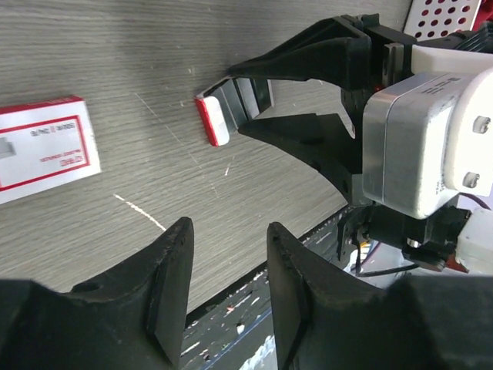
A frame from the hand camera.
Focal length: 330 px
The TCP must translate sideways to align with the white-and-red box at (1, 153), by 4 inches to the left.
